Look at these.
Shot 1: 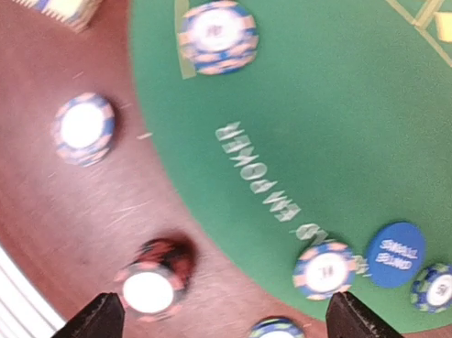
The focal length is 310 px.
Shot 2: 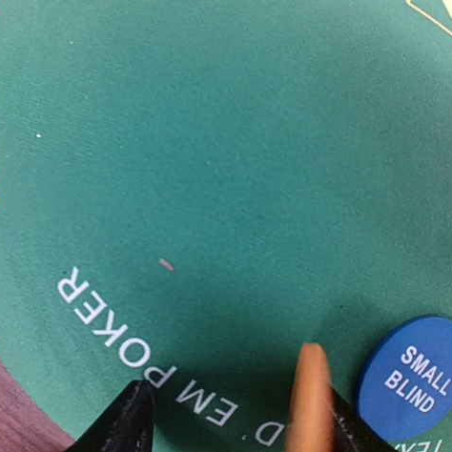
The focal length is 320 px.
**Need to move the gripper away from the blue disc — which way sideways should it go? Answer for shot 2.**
Left

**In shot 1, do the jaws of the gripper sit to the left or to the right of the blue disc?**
Left

